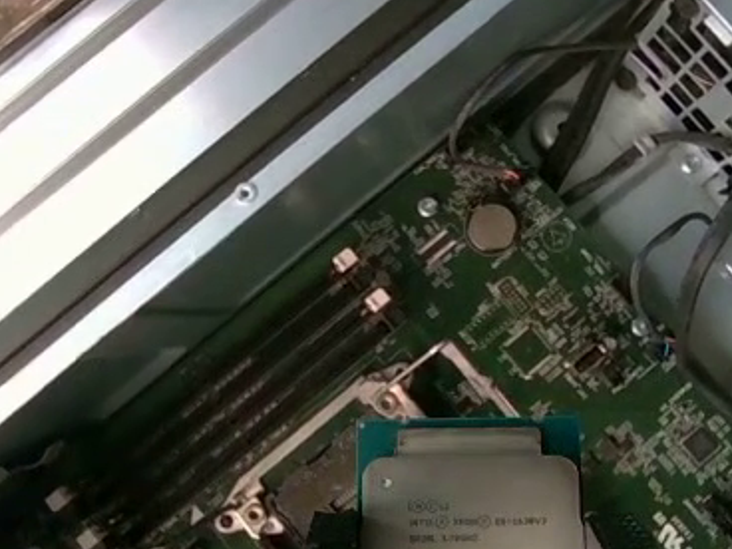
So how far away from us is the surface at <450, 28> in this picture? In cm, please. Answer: Its depth is about 18.1 centimetres.
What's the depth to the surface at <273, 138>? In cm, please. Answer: The depth is 18.5 centimetres.
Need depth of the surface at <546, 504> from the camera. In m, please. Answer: Roughly 0.148 metres from the viewpoint.
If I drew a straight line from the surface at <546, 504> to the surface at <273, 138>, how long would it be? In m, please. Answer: It comes to 0.100 metres.
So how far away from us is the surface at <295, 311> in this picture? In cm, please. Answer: That's 33.0 centimetres.
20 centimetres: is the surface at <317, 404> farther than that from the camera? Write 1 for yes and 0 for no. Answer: 1
